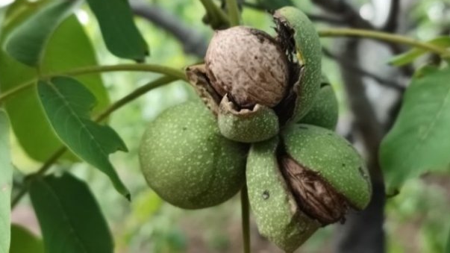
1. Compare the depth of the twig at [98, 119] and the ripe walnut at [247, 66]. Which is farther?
the twig
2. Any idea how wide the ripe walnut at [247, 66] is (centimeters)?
approximately 3.3 centimeters
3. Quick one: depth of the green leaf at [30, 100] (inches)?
approximately 19.9 inches
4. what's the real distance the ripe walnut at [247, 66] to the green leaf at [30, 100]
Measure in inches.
approximately 6.2 inches
